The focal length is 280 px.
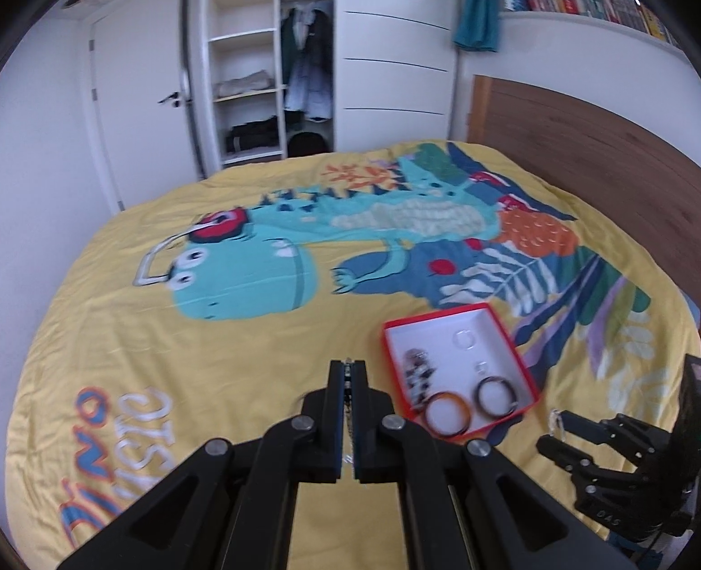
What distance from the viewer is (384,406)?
0.089m

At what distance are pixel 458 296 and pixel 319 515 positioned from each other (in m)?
0.439

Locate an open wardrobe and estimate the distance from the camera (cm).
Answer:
(270, 82), 117.9 cm

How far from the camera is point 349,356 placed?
424 mm

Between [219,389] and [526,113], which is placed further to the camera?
[526,113]

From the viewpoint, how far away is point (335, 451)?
0.225 feet

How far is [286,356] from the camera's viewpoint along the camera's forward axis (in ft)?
1.383

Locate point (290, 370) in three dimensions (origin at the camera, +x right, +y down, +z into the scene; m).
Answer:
(-0.091, 0.131, 0.403)

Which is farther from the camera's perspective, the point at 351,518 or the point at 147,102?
the point at 147,102

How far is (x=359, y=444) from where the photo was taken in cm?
7.2

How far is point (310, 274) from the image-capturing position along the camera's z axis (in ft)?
1.855

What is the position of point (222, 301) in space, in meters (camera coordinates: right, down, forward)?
(-0.253, 0.031, 0.505)

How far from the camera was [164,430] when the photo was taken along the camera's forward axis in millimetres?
306

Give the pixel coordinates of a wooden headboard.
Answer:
(599, 172)

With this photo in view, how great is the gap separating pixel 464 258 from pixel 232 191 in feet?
2.577

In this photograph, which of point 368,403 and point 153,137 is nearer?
point 368,403

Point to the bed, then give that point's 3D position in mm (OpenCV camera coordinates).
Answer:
[216,353], at (-226, 113, 418)

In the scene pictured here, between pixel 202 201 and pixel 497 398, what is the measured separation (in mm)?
1019

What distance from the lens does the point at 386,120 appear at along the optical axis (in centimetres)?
137.9

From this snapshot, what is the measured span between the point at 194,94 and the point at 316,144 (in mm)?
948
